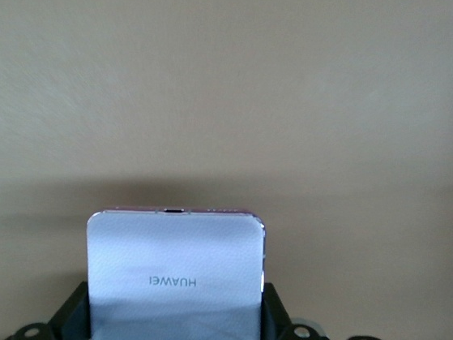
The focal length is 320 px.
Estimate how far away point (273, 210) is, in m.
0.233
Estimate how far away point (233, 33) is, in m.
0.212
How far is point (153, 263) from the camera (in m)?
0.129
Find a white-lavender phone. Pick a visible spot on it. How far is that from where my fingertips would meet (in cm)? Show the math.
Where the fingertips would meet: pixel (176, 293), depth ~ 16.4 cm
White-lavender phone: pixel (176, 274), depth ~ 12.9 cm
Ahead = object depth - fingertip depth = 12.9 - 16.4 = -3.5 cm
Right of the fingertips ~ 0.2 cm
Down from the fingertips ~ -2.1 cm
Total distance = sqrt(ahead**2 + right**2 + down**2) = sqrt((-3.5)**2 + 0.2**2 + (-2.1)**2) = 4.1 cm
